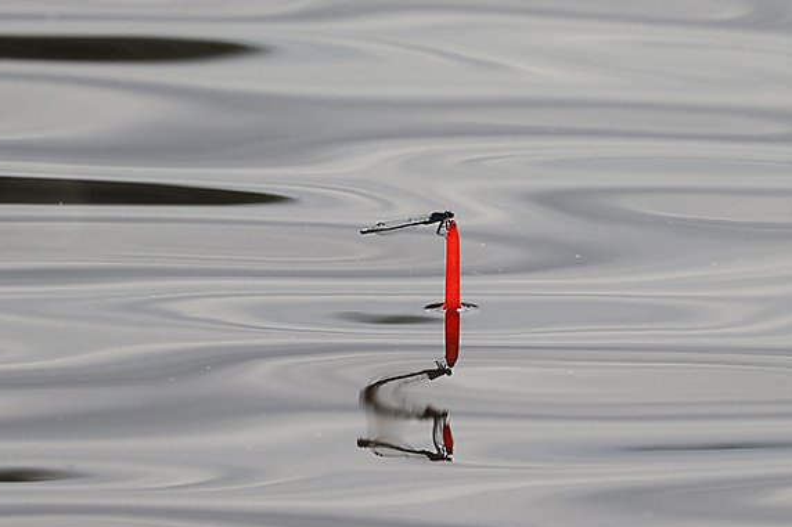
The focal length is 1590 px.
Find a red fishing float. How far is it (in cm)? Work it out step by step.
Location: (453, 267)
Edge pixels: (452, 310), (453, 219)
Size in the image = √((453 - 452)² + (310 - 219)²) = 91 px
Actual size ≈ 3.2 cm
Depth = focal length · actual size / size in the image = 1590 · 3.2 / 91 = 55.9 cm
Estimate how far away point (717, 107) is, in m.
0.553
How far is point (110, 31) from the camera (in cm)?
55.2
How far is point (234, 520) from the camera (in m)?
0.557
